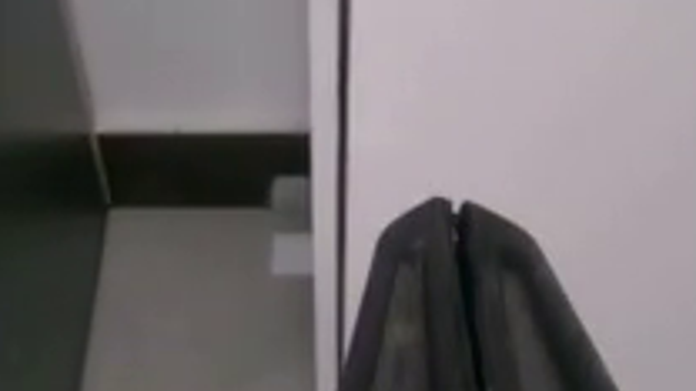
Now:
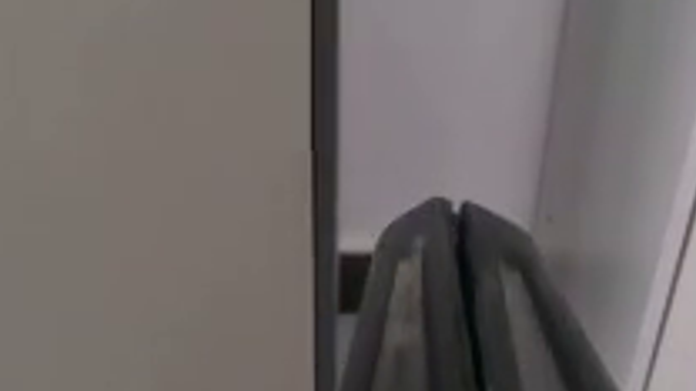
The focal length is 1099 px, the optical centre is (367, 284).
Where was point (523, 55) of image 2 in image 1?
out of view
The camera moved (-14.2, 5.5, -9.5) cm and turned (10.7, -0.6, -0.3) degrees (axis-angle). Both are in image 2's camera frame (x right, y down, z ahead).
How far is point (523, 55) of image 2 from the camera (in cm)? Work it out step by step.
Same point in image 1: out of view, so can't triangulate
Depth ~ 67.9 cm
